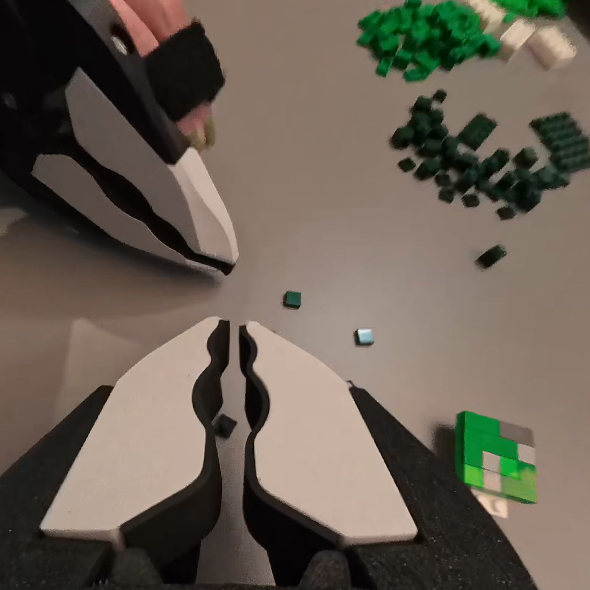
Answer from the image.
Give the depth of the spot at [4, 308] relative to the camera.
1) 5 cm
2) 16 cm
3) 9 cm
4) 29 cm
2
does the dark green tile at [292, 299] exceed 8.2 cm in distance from the camera
1) Yes
2) No
1
Please identify which of the pale bluish tile at [364, 336] and the spot at [465, 77] is nearest the camera.
1) the spot at [465, 77]
2) the pale bluish tile at [364, 336]
2
